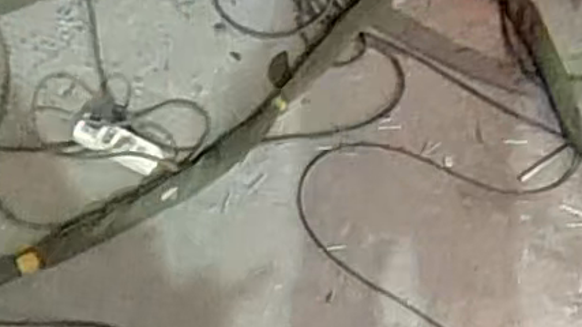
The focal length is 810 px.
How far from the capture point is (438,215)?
1.600 meters

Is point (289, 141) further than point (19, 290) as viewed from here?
Yes

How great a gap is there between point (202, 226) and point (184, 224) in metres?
0.033

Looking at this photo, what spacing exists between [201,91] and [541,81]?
750 mm

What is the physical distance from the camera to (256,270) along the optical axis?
146.5 centimetres

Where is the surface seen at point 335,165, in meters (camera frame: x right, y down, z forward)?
(0.088, 0.004, 1.614)

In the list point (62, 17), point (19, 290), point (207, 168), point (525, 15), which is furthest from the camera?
point (525, 15)

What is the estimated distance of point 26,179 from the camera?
5.030ft

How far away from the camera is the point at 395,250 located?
5.037 ft

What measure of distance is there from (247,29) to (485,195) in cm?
61.5

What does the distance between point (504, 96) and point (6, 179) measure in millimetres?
1053

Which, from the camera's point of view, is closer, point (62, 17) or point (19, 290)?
point (19, 290)

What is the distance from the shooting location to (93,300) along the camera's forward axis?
4.524 feet

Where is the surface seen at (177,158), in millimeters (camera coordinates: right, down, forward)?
(-214, -9, 1515)

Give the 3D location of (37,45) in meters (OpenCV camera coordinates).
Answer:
(-0.525, -0.244, 1.653)

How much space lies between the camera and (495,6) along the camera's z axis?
75.49 inches

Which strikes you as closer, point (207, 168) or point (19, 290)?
point (19, 290)

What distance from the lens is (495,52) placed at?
1.839 m

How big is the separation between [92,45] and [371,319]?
0.800m

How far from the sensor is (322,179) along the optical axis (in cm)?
159.3

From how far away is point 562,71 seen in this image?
1.841m

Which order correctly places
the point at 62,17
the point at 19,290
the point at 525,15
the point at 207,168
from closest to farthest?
the point at 19,290 < the point at 207,168 < the point at 62,17 < the point at 525,15

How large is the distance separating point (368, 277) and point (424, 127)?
0.377 m
